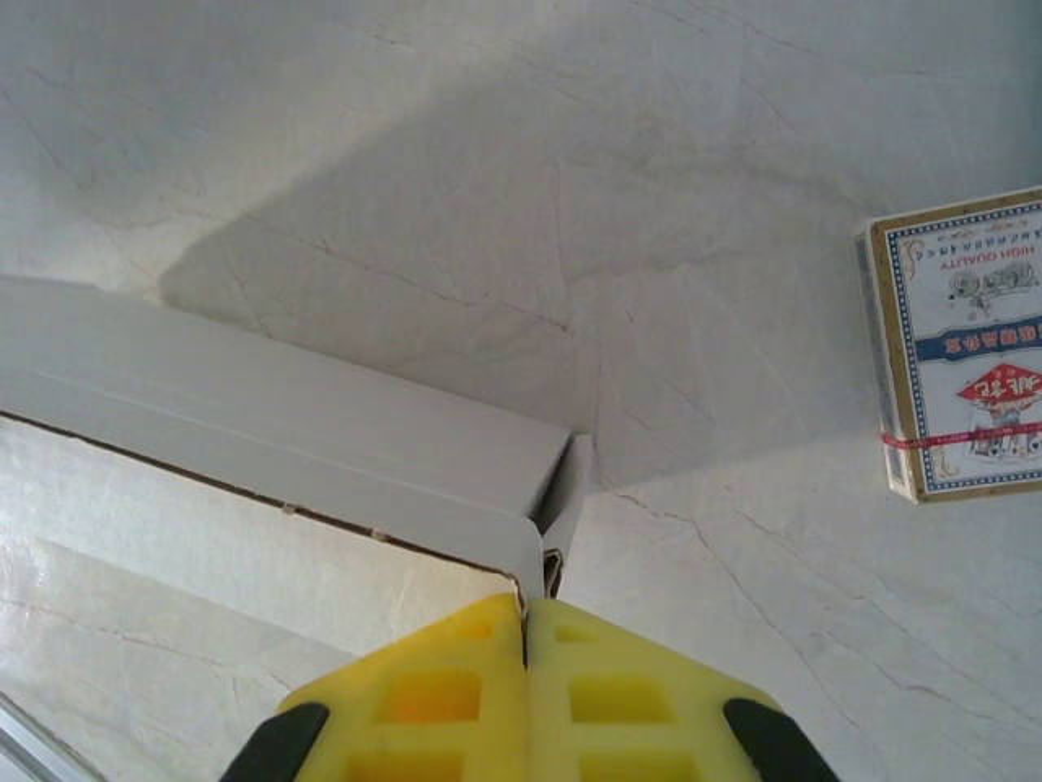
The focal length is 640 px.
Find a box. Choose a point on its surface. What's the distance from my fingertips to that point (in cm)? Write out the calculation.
Where the fingertips would meet: pixel (523, 634), depth ≈ 9.3 cm
Box: pixel (950, 276), depth ≈ 18.9 cm
Ahead = object depth − fingertip depth = 18.9 − 9.3 = 9.6 cm
Right of the fingertips ≈ 12.8 cm
Down from the fingertips ≈ -7.0 cm
Distance = √(ahead² + right² + down²) = √(9.6² + 12.8² + (-7.0)²) = 17.5 cm
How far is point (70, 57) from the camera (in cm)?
26.1
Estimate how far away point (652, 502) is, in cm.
22.9
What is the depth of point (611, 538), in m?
0.23
